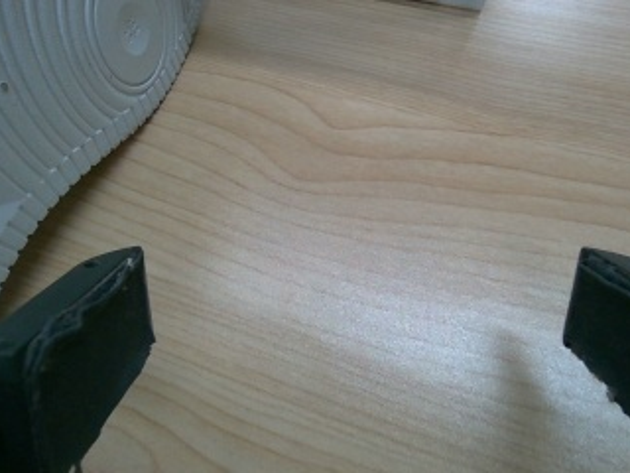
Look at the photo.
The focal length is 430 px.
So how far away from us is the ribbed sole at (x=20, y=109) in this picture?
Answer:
11.6 cm
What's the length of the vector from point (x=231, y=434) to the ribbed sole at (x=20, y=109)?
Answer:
10.4 cm
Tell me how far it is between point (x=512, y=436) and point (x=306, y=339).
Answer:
5.8 cm
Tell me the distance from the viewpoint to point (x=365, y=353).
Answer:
11.8 cm
